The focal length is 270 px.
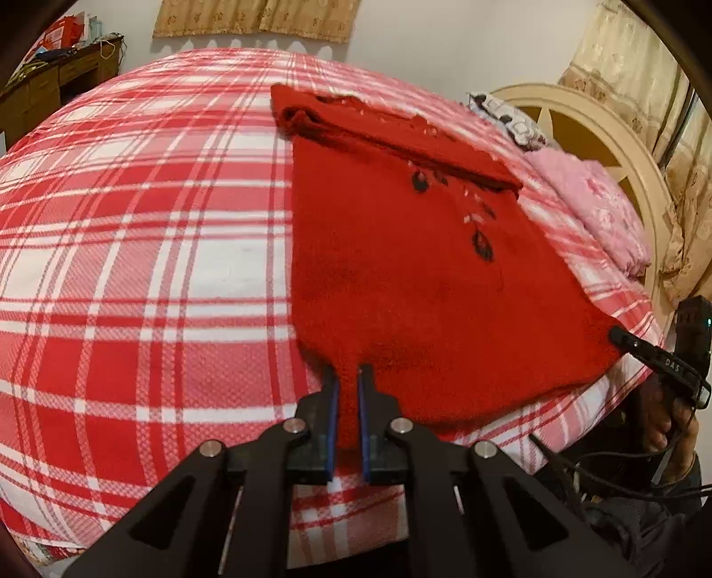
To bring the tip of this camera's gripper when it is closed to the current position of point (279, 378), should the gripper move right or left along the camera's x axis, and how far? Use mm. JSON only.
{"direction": "left", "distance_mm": 30}

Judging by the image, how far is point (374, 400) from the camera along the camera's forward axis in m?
0.097

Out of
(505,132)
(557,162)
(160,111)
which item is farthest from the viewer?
(505,132)

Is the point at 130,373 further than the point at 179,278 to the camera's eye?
No

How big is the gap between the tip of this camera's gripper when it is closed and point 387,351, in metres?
0.023

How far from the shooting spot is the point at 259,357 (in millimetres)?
118

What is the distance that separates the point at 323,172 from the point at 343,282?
0.354 feet

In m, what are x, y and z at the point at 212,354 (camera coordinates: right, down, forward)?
(-0.061, 0.023, 0.111)

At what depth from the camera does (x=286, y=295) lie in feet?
0.451

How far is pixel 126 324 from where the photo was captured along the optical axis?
0.100 meters

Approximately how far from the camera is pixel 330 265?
0.485ft

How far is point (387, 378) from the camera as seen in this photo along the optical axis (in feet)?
0.409

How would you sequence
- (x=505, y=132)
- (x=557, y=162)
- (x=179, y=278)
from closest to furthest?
(x=179, y=278) < (x=557, y=162) < (x=505, y=132)

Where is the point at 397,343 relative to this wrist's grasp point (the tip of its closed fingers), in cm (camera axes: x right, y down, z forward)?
(2.5, -1.5, 0.4)

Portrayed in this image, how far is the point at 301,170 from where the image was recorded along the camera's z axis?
0.192 meters

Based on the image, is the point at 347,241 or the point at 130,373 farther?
the point at 347,241

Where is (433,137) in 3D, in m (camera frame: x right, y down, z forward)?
(0.134, -0.261, 0.355)

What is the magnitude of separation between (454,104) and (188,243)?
55.53 inches

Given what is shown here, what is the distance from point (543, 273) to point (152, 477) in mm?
333

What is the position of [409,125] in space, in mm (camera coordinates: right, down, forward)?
(98, -288, 363)

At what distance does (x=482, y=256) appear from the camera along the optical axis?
195 millimetres

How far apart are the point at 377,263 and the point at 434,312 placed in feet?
0.143

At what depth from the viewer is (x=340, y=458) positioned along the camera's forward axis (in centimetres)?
10.3

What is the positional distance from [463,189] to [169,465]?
0.336m

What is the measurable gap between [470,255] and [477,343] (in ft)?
0.243

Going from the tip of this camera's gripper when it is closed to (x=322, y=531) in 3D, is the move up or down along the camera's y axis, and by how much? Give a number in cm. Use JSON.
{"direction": "down", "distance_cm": 6.0}

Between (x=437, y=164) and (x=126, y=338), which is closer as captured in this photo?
(x=126, y=338)
